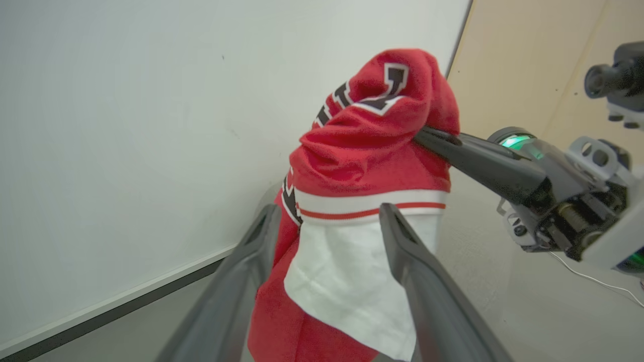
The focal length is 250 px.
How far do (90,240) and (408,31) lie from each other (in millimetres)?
1264

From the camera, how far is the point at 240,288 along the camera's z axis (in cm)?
7.1

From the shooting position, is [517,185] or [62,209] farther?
[62,209]

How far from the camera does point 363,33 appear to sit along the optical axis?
82.4 cm

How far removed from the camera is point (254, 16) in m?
0.540

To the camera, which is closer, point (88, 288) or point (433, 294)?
point (433, 294)

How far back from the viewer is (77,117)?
386 millimetres

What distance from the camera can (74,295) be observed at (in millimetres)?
476

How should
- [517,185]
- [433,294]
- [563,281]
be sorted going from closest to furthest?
[433,294]
[517,185]
[563,281]

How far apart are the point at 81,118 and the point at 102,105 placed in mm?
39

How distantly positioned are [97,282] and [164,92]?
42.6cm

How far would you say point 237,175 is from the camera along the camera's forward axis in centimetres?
67.3

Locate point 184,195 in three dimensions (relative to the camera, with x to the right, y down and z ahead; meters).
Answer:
(-0.326, 0.011, 0.581)

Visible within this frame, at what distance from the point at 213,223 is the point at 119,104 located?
357mm

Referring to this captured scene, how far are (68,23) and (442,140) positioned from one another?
0.532m

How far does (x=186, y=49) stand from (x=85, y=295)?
1.809 ft

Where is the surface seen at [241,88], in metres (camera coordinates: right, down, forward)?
(-0.192, -0.248, 0.584)

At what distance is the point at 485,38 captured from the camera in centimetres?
108.1

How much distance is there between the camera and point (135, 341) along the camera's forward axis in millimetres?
552

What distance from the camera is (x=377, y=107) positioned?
0.147 m

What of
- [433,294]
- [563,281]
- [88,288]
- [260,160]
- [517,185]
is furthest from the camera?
[563,281]

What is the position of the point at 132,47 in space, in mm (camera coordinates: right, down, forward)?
(-324, -247, 405)
